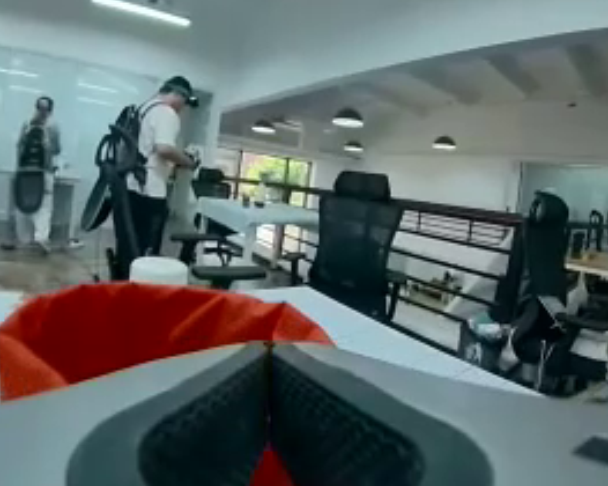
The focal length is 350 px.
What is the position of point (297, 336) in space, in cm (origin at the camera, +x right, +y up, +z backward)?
(-0.4, -6.1, -22.8)

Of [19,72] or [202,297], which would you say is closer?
[202,297]

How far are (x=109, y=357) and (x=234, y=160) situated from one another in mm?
5792

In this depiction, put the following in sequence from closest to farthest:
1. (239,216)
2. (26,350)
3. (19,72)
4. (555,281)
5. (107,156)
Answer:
(26,350), (107,156), (555,281), (239,216), (19,72)

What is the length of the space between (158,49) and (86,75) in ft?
3.793

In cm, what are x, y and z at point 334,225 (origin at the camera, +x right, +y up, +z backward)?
(18.6, 10.4, -215.8)

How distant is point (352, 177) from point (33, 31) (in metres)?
4.716

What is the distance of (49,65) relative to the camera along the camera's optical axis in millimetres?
3585

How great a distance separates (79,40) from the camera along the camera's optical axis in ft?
12.191

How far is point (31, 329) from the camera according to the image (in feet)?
0.517

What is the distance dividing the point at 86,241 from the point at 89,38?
288.1 cm

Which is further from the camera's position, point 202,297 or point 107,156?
point 107,156

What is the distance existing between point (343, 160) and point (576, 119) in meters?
3.966

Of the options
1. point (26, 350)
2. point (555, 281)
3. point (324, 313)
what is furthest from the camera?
point (555, 281)

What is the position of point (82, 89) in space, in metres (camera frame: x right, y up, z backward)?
(-3.080, 2.045, -3.935)

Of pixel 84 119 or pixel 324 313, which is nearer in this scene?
pixel 324 313

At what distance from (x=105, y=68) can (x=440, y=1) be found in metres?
4.367

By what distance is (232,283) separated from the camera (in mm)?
1138

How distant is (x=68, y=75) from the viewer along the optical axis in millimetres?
3771

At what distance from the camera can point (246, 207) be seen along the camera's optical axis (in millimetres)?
3041

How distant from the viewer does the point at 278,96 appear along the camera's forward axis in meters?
4.273

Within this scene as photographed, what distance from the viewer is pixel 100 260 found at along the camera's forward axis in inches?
132.45

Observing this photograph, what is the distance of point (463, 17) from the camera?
7.224 feet
